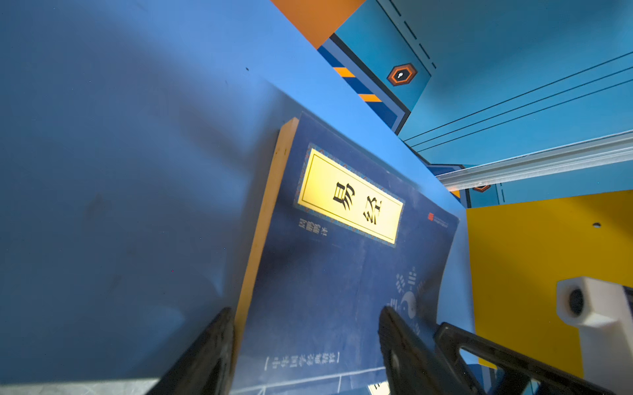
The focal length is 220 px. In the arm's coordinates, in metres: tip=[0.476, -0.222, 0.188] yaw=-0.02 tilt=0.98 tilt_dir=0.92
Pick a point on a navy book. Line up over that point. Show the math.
Navy book: pixel (325, 273)
Where the gripper would land: (287, 315)
Offset right in the picture: about 0.023 m
Offset up in the picture: about 0.016 m
Picture right, in the arm's axes = (cos(yaw), sin(yaw)) = (cos(-0.02), sin(-0.02)) = (1.000, -0.020)
Picture up, in the arm's axes = (-sin(yaw), cos(yaw)) = (0.020, 1.000)
Move = offset right * picture right + offset up * picture up = 0.023 * (1.000, -0.020) + 0.016 * (0.020, 1.000) = (0.023, 0.016) m
Target = tip + move = (0.476, -0.222) + (0.023, 0.016) = (0.499, -0.206) m
Distance to move = sqrt(0.023^2 + 0.016^2) = 0.028 m
Lined up before the move (within 0.02 m)? 0.028 >= 0.02, so no
